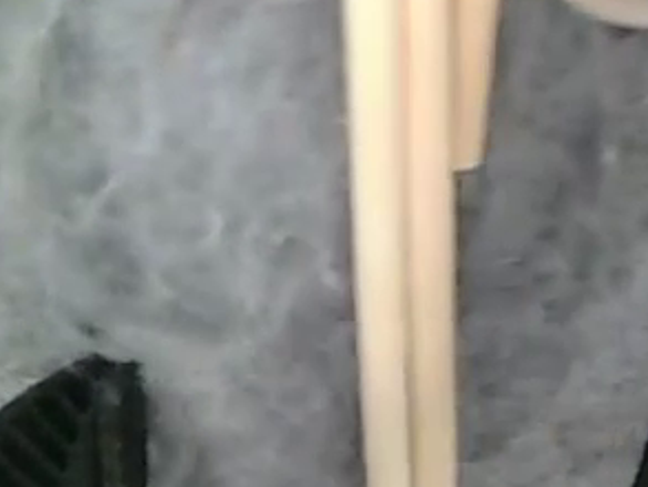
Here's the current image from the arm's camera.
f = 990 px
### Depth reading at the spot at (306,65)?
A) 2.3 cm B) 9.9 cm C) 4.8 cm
B

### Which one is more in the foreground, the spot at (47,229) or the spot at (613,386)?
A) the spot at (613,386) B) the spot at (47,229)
B

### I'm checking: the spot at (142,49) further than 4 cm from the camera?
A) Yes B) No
A

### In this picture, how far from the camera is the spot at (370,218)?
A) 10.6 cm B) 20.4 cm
A

